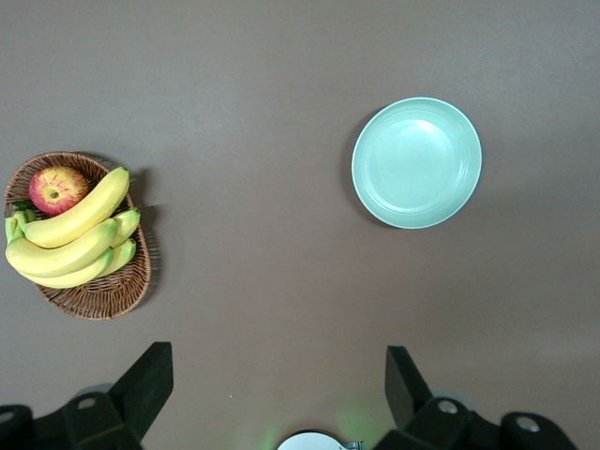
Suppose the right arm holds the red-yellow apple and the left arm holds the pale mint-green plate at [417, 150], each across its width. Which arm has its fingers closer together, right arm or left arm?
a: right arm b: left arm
a: right arm
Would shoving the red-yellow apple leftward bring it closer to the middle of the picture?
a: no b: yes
a: no
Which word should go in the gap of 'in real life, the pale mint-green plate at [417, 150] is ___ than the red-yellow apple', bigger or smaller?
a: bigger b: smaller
a: bigger
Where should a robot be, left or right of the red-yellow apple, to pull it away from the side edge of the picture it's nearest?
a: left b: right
b: right
